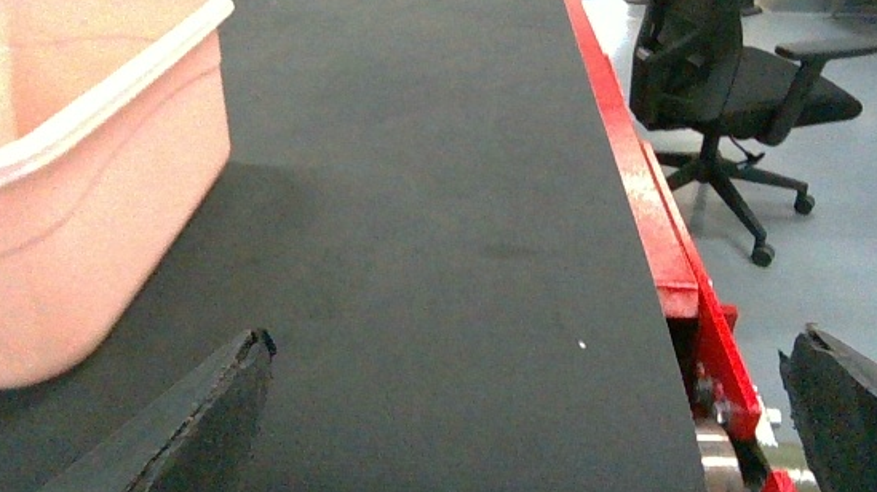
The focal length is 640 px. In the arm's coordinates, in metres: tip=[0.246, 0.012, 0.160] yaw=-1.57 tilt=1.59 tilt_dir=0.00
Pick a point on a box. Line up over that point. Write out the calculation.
Box: at (56, 160)
Spot straight below the gripper: below the image
Error right in the image ≈ -0.203 m
Error up in the image ≈ 0.190 m
Image right, in the arm's axes = (cos(yaw), sin(yaw)) = (cos(-1.57), sin(-1.57)) = (0.001, -1.000)
Image up, in the arm's axes = (-sin(yaw), cos(yaw)) = (1.000, 0.001)
Move = error right × image right + error up × image up = -0.203 × (0.001, -1.000) + 0.190 × (1.000, 0.001) = (0.190, 0.203) m
Goal = tip + move = (0.246, 0.012) + (0.190, 0.203) = (0.436, 0.215) m
Distance to move = √(0.190² + 0.203²) = 0.278 m
Lined up to begin with (within 0.02 m)? 0.278 ≥ 0.02, so no
